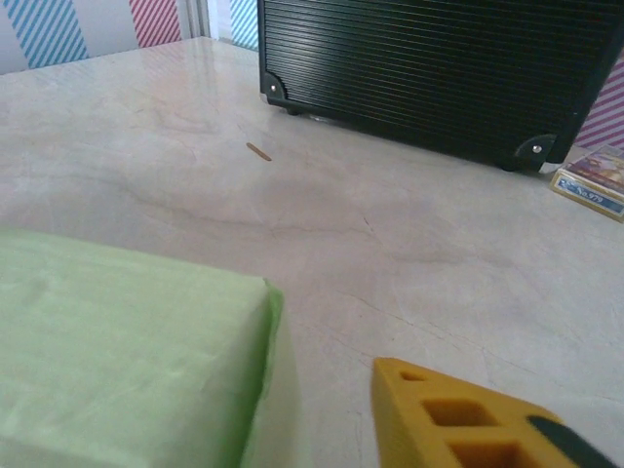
Prompt: The box at (592, 180) is the destination. Which way should the black case at (497, 80) be pushed: left or right?
Response: right

Prompt: Up or down: where is the box at (592, 180) in the image relative to the black case at (497, 80)?
Response: down

Prompt: Would the fingertips go beyond being level with the box at (592, 180) if the gripper moved 12 cm the way it points? (yes/no)
Response: No.

